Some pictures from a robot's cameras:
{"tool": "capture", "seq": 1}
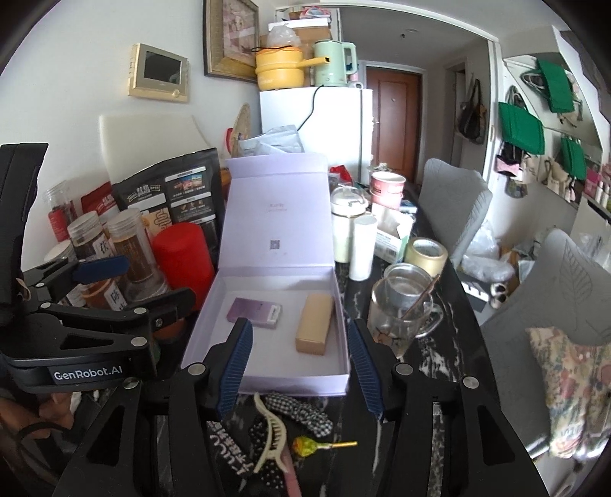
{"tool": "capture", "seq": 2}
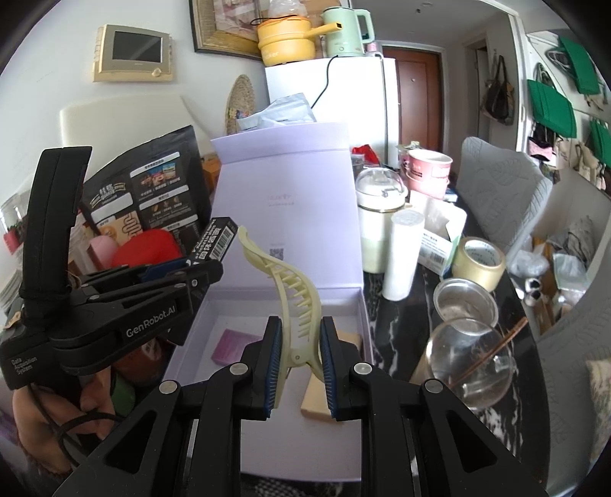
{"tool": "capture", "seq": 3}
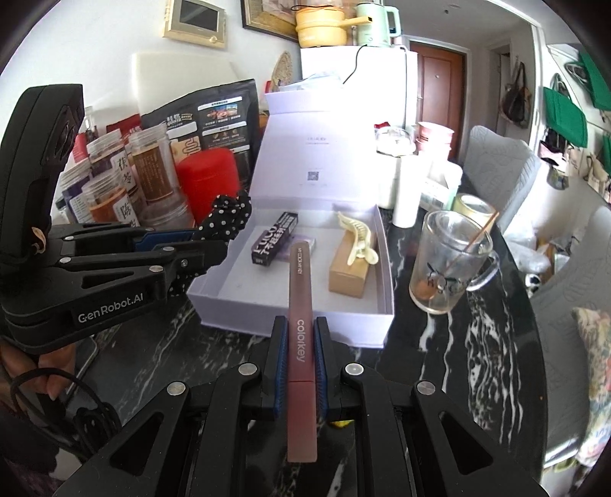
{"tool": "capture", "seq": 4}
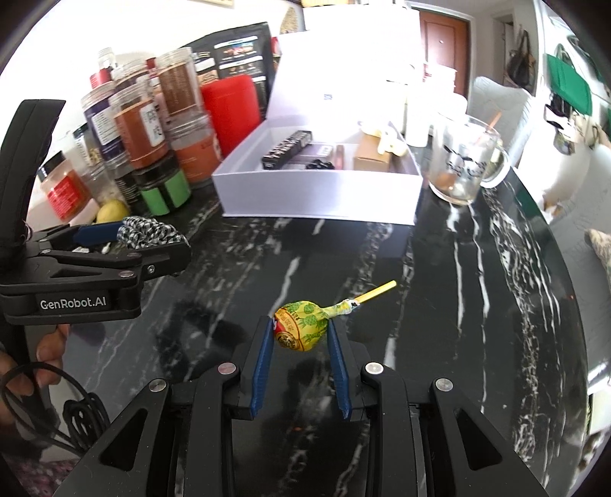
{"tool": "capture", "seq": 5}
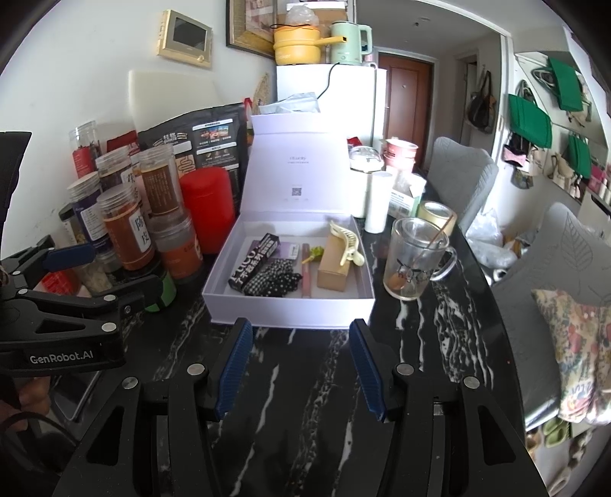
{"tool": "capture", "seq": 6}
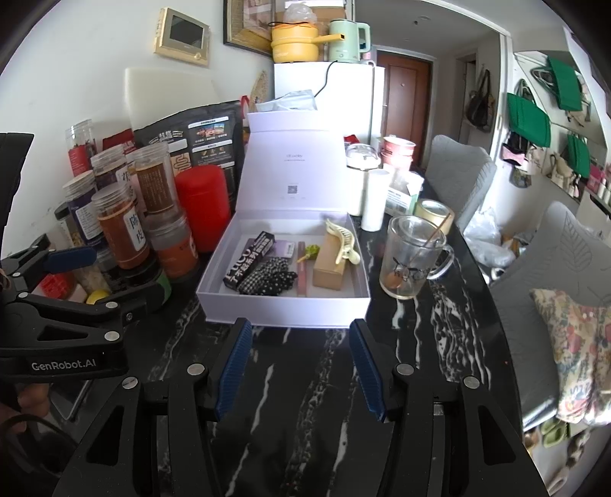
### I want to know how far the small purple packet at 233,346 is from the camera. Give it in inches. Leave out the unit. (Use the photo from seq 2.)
11.1

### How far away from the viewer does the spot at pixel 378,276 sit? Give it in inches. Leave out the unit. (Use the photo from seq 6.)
15.2

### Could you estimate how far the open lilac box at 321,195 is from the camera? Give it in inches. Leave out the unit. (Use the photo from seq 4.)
9.2

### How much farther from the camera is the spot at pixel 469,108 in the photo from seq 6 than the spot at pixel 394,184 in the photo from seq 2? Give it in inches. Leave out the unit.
42.6

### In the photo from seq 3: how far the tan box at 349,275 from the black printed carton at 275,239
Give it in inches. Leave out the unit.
4.9

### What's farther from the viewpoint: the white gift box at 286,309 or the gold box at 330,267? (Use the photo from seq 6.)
gold box

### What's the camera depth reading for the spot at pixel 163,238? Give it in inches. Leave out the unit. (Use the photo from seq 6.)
12.5

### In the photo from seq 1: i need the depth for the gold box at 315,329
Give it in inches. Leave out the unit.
13.3

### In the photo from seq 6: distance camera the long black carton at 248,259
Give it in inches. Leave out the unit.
14.6

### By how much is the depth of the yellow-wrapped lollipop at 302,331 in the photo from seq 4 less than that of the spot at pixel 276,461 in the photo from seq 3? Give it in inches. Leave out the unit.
1.8

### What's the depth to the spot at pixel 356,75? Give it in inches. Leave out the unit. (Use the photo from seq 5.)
31.1

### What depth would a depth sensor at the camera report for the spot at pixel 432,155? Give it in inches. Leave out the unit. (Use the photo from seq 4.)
9.7

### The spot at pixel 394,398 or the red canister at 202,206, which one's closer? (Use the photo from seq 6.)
spot at pixel 394,398

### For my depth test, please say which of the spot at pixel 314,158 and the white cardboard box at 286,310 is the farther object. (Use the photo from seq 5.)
spot at pixel 314,158

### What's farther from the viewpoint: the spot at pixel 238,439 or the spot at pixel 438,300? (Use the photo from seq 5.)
spot at pixel 438,300

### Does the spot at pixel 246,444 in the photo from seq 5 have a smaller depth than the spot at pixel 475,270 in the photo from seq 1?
yes

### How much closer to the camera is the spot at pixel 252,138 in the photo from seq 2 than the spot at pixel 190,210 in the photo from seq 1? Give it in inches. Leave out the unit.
4.0

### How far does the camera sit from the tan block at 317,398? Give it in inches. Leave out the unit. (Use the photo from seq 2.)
7.9

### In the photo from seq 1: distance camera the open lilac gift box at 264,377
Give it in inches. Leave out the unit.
10.2

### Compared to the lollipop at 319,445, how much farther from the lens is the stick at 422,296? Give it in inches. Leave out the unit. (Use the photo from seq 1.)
3.1

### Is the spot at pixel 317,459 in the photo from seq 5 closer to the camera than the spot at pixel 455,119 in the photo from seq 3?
yes

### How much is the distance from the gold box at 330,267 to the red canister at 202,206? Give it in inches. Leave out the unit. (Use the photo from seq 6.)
9.4

